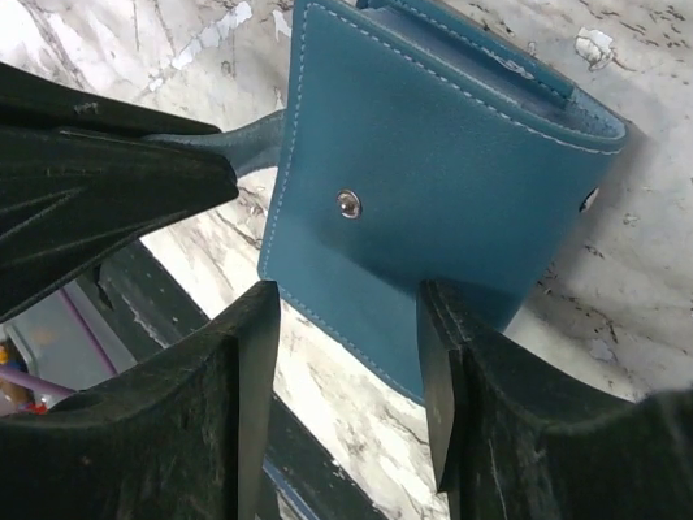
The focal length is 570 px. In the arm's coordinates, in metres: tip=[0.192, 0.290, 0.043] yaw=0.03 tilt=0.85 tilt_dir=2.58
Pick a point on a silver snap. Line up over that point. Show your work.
Silver snap: at (346, 198)
Going straight down, the gripper lands at: (375, 276)
Gap right in the picture: about -0.006 m
Gap up in the picture: about 0.023 m
Picture right, in the arm's axes = (cos(yaw), sin(yaw)) = (cos(0.03), sin(0.03)) = (1.000, 0.030)
Picture up, in the arm's axes = (-sin(yaw), cos(yaw)) = (-0.030, 1.000)
Move = gap right * picture right + gap up * picture up = -0.006 * (1.000, 0.030) + 0.023 * (-0.030, 1.000) = (-0.007, 0.023) m
Target = tip + move = (0.192, 0.290) + (-0.007, 0.023) = (0.185, 0.313) m
Length of the move = sqrt((-0.007)^2 + 0.023^2) = 0.024 m
Lined up before moving (within 0.02 m)? 0.024 >= 0.02, so no
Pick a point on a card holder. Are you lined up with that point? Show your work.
Card holder: at (450, 148)
Going straight down, the gripper lands at: (375, 276)
Gap right in the picture: about 0.023 m
Gap up in the picture: about 0.042 m
Picture right, in the arm's axes = (cos(yaw), sin(yaw)) = (cos(0.03), sin(0.03)) = (1.000, 0.030)
Picture up, in the arm's axes = (-sin(yaw), cos(yaw)) = (-0.030, 1.000)
Move = gap right * picture right + gap up * picture up = 0.023 * (1.000, 0.030) + 0.042 * (-0.030, 1.000) = (0.022, 0.043) m
Target = tip + move = (0.192, 0.290) + (0.022, 0.043) = (0.214, 0.333) m
Length of the move = sqrt(0.022^2 + 0.043^2) = 0.048 m
Lined up (within 0.02 m)? 0.048 >= 0.02, so no
